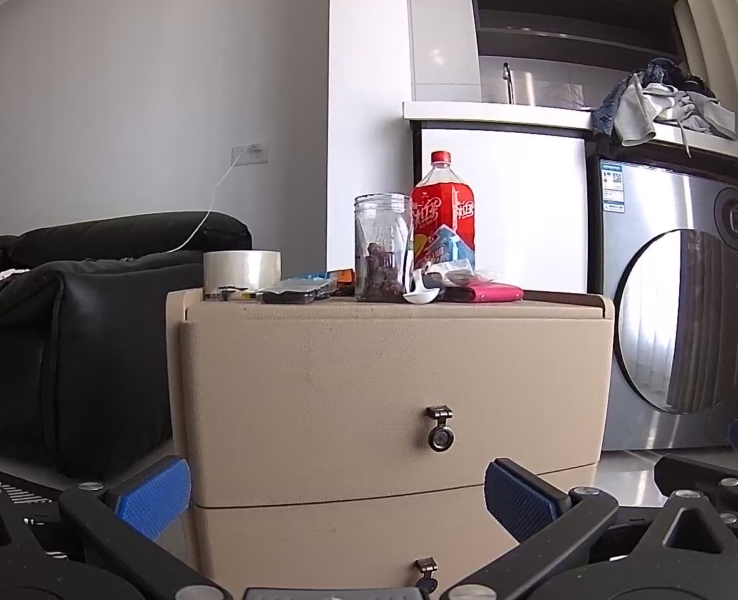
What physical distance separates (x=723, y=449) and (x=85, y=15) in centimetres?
357.1

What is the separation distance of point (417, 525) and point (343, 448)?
0.366ft

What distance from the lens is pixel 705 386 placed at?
1.094 metres

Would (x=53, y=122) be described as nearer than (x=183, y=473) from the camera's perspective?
No

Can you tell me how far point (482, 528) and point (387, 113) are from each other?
1233 mm

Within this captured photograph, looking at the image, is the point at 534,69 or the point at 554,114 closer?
the point at 554,114

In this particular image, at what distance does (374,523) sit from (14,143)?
2958mm

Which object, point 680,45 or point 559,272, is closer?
point 559,272

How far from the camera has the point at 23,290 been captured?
82.8 cm

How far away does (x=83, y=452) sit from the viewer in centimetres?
83.9

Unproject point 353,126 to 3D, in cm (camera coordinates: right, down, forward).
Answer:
(-4.0, -53.2, 136.9)

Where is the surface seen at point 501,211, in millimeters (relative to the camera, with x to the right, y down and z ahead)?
(357, -242, 1213)

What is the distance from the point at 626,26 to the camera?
5.244ft

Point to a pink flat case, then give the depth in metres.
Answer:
(491,292), 0.487 metres

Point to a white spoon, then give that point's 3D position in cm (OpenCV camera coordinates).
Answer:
(422,289), at (5.2, -1.0, 45.4)

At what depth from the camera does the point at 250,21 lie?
1.861 m

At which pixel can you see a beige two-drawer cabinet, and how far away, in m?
[394, 379], 0.384 m

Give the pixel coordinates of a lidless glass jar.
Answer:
(382, 247)

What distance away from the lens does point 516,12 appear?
169.6 centimetres

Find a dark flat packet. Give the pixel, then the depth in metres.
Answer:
(297, 291), 0.410 metres

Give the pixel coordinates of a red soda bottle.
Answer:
[444,213]

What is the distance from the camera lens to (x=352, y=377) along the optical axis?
375mm

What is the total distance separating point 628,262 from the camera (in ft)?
3.660
